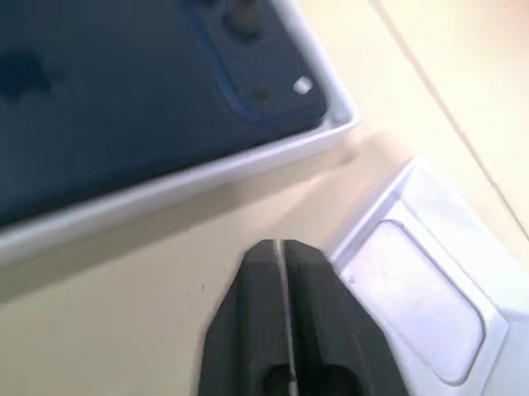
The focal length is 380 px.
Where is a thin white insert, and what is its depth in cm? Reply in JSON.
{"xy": [440, 314], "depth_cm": 16.7}
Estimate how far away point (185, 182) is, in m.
0.132
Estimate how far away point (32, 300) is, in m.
0.110
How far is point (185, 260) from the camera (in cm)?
13.1
